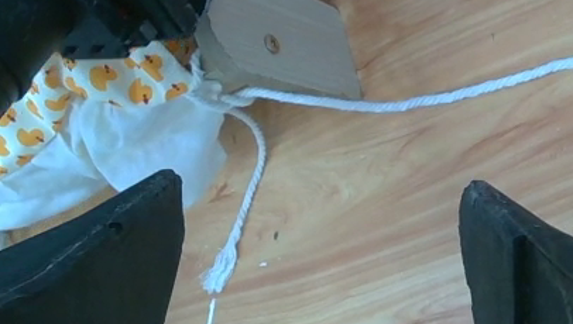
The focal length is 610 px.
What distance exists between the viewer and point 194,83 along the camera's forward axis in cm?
35.0

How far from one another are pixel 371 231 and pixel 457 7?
16.4 cm

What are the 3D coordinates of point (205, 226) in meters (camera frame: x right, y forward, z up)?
(-0.066, 0.517, -0.052)

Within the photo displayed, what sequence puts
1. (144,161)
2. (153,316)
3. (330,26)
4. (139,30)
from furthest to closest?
(330,26) > (144,161) > (139,30) > (153,316)

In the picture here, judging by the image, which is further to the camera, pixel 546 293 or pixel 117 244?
pixel 117 244

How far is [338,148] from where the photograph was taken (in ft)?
1.45

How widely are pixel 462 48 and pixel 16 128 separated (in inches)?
11.60

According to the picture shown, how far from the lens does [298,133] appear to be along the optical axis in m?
0.46

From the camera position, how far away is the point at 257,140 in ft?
1.58

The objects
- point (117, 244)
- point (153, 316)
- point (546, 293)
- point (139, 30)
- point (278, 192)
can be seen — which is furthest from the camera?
point (278, 192)

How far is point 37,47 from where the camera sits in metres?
0.25

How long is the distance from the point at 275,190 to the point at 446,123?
0.487 feet

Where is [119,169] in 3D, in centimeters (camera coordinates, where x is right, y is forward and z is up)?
(-10.1, 38.5, -0.4)

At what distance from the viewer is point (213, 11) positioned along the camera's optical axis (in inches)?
12.71

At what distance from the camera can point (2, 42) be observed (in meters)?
0.23

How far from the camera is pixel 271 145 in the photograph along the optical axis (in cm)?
47.9

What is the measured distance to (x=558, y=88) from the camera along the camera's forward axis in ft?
1.14

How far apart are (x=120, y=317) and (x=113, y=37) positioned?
184 mm

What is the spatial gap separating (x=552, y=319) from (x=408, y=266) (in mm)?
332

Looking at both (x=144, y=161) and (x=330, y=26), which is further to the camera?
(x=330, y=26)

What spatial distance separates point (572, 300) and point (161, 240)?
3.49 inches

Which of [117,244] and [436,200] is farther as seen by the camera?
[436,200]

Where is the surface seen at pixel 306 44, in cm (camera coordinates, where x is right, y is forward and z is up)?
(1.4, 39.1, 7.7)
